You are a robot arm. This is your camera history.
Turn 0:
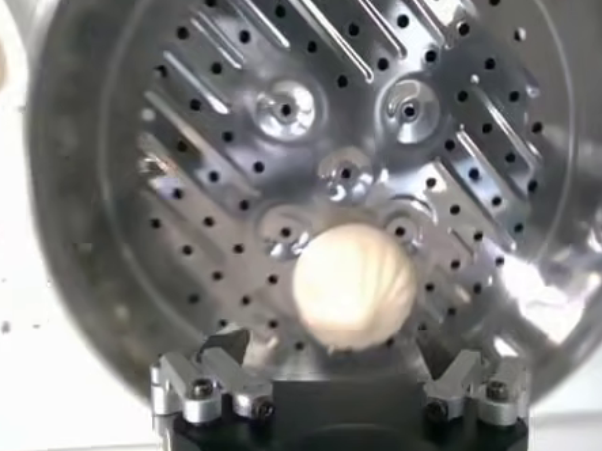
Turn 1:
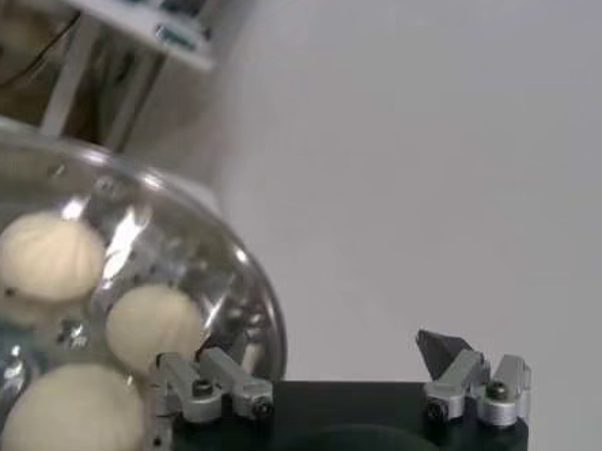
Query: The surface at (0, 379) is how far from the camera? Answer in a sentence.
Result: The camera is separated from the surface at (0, 379) by 275 millimetres.
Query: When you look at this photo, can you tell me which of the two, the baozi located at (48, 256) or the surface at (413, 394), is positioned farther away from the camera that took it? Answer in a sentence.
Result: Comparing the baozi located at (48, 256) with the surface at (413, 394), the object at greater depth is the baozi located at (48, 256).
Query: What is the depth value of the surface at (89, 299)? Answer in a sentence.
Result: The z-distance from the camera to the surface at (89, 299) is 359 millimetres.
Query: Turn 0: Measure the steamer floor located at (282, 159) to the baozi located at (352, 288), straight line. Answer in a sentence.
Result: The distance from the steamer floor located at (282, 159) to the baozi located at (352, 288) is 85 millimetres.
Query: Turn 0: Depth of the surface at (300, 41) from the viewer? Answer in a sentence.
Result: Relative to the camera, the surface at (300, 41) sits at a depth of 246 millimetres.
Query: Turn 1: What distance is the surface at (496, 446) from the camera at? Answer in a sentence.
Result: The distance between the camera and the surface at (496, 446) comes out to 112 millimetres.
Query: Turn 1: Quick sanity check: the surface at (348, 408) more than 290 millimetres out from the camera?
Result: no
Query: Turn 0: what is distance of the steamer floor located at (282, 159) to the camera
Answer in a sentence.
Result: The depth of the steamer floor located at (282, 159) is 267 millimetres.
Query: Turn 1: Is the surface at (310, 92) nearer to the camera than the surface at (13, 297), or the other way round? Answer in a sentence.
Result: Checking the surface at (13, 297) against the surface at (310, 92), the one with less depth is the surface at (13, 297).
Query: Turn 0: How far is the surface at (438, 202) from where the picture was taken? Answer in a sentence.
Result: The distance from the camera to the surface at (438, 202) is 276 millimetres.
